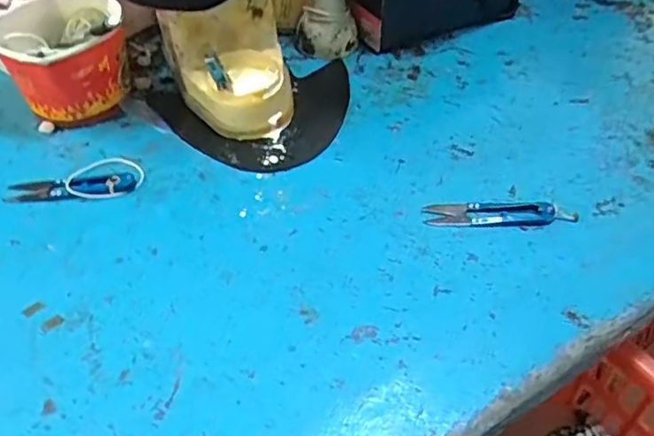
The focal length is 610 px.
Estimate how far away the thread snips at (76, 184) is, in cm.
51.7
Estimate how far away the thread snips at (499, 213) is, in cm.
50.1
